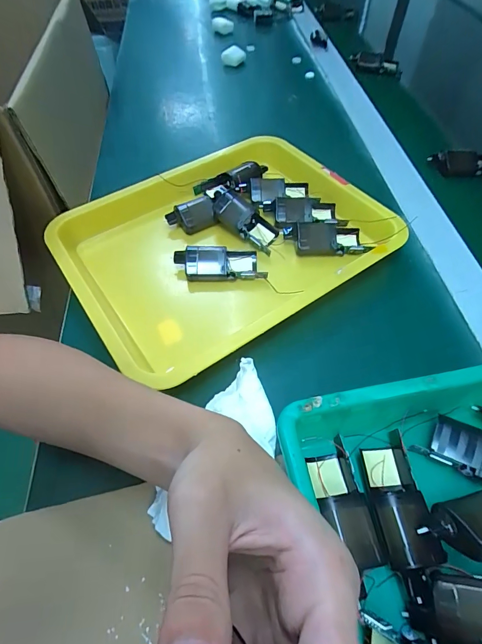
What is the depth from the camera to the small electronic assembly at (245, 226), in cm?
42.0
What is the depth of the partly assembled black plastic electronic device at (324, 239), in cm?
41.0
